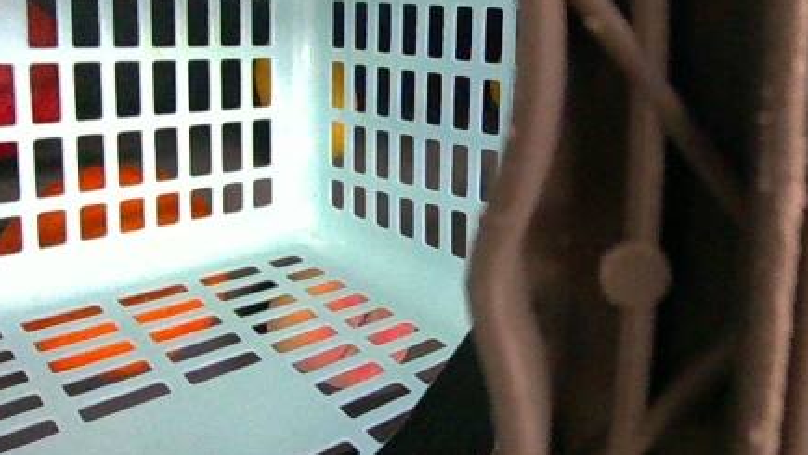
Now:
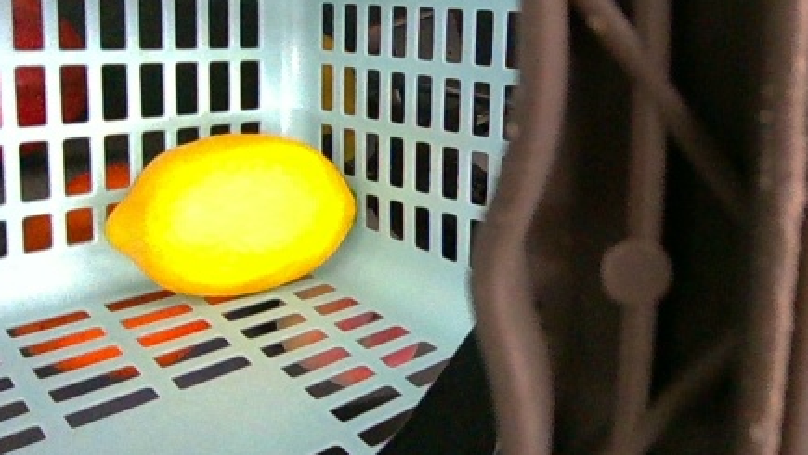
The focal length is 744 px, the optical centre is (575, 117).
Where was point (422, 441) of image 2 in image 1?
on the gripper
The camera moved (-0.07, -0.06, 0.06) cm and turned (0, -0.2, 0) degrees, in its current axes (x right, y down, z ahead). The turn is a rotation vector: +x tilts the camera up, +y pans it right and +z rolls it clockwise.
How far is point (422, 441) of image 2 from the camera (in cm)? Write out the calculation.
Same point in image 1: it moves with the camera, so can't triangulate
Depth ≈ 7.3 cm
